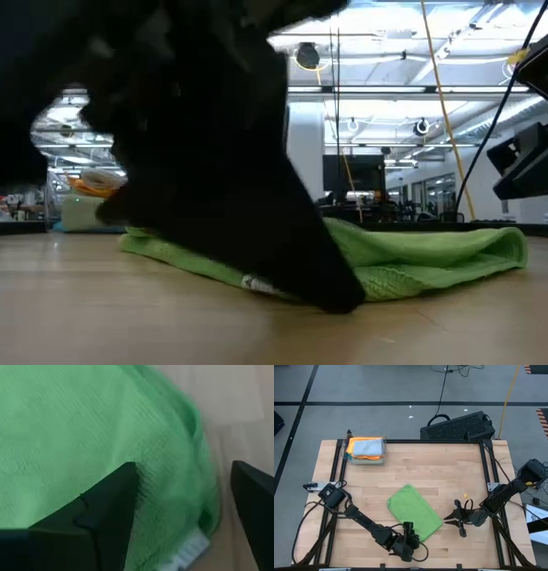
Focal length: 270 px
Going by the hand-eye camera, the hand must shift toward the white tag at (183, 550) down.
